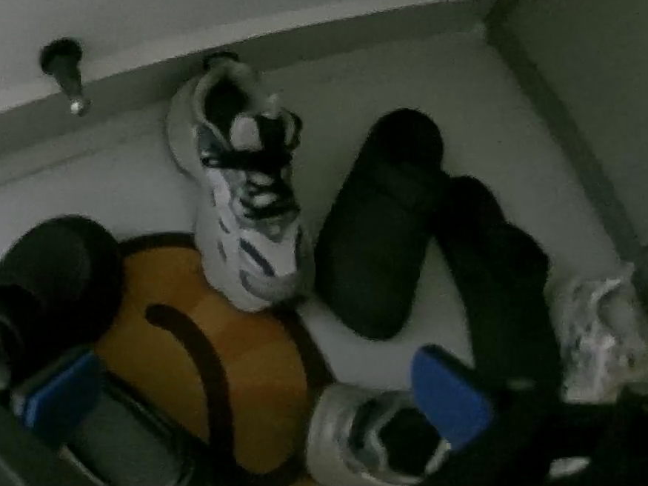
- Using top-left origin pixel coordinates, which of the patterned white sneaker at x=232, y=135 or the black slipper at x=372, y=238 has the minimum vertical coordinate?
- the patterned white sneaker
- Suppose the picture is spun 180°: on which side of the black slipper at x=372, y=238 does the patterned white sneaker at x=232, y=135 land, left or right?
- right
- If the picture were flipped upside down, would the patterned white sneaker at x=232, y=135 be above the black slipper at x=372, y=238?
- no
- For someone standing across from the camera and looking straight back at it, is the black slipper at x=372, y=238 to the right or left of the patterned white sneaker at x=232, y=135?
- left
